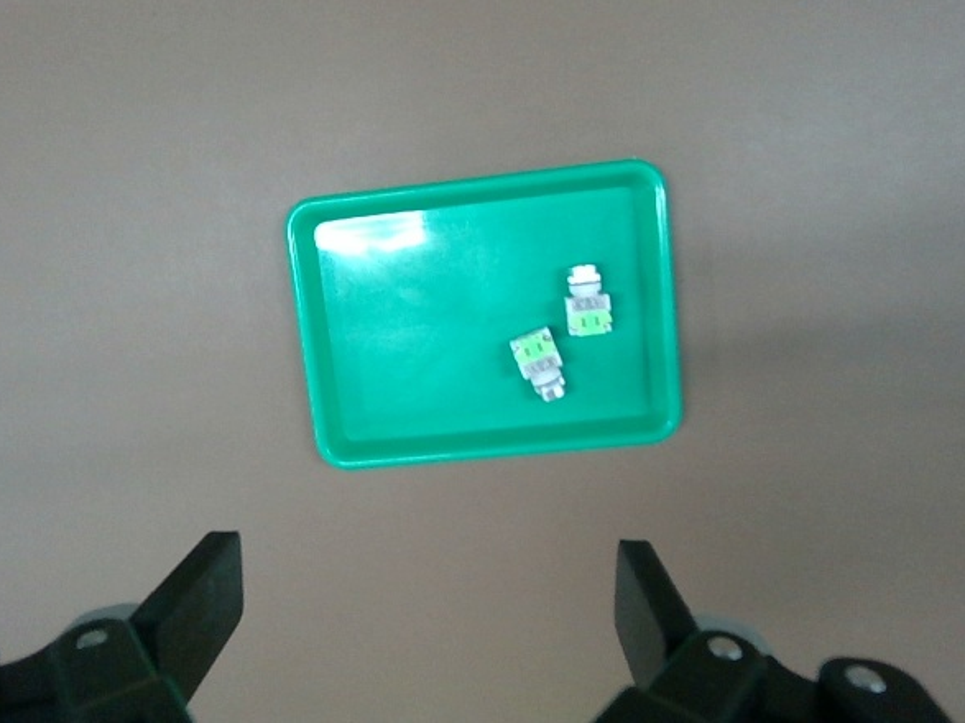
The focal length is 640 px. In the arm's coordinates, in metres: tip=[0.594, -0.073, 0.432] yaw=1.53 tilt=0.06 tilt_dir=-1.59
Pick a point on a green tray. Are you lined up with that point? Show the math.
Green tray: pixel (420, 280)
Going straight down, the gripper lands at: (488, 360)
Gap right in the image ~ -0.061 m
Gap up in the image ~ 0.077 m
Image right, in the arm's axes = (cos(yaw), sin(yaw)) = (cos(1.53), sin(1.53)) = (0.041, 0.999)
Image up, in the arm's axes = (-sin(yaw), cos(yaw)) = (-0.999, 0.041)
Move = gap right * image right + gap up * image up = -0.061 * (0.041, 0.999) + 0.077 * (-0.999, 0.041) = (-0.079, -0.058) m
New position = tip + move = (0.594, -0.073) + (-0.079, -0.058) = (0.515, -0.131) m
Distance to move = sqrt((-0.079)**2 + (-0.058)**2) = 0.098 m
Lined up (within 0.02 m)? 0.098 >= 0.02, so no
